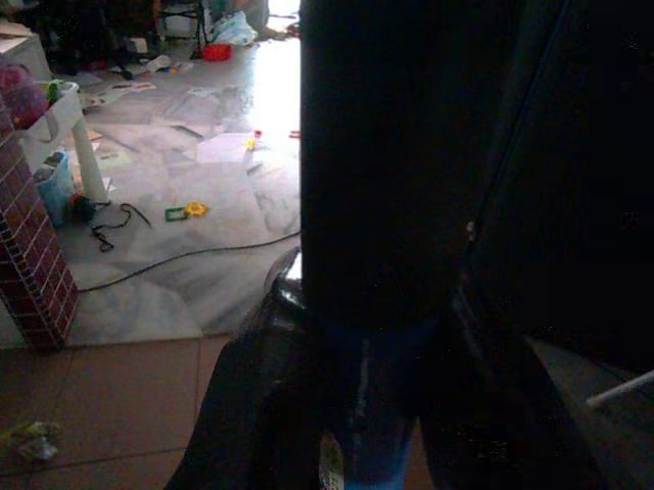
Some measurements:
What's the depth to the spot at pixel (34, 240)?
0.848 meters
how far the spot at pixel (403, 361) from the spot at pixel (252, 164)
1.693 meters
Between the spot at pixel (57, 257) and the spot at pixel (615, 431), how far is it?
1.297 meters
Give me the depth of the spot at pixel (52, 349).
0.955 meters
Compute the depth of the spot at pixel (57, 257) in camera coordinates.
0.959 meters
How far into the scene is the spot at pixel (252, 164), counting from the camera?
1.699 meters
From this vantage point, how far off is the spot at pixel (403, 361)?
0.069 meters
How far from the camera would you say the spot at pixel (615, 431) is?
0.884 meters
